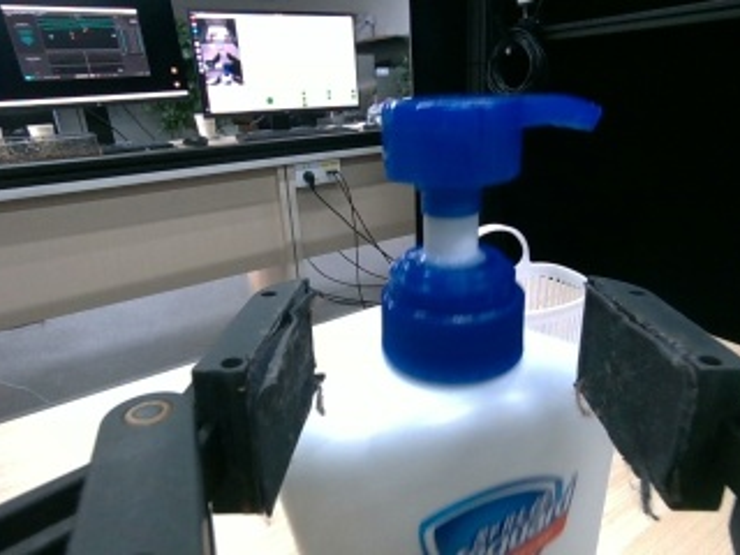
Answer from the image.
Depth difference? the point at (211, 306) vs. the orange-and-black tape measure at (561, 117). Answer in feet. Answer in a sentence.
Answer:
This photo doesn't show any orange-and-black tape measure.
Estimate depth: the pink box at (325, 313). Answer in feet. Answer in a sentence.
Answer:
I don't see any pink box in this image.
